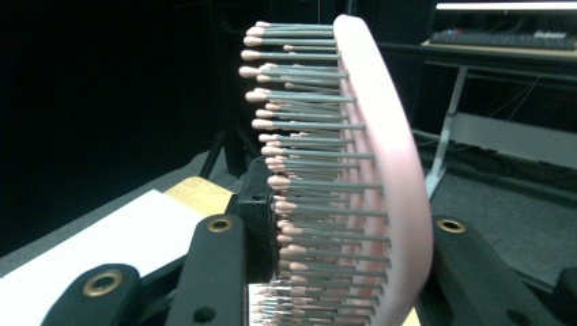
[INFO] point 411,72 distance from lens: 1.43 m
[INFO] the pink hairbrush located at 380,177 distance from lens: 0.06 m
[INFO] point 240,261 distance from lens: 0.06 m
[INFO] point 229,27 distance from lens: 1.29 m
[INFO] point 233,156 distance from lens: 1.62 m
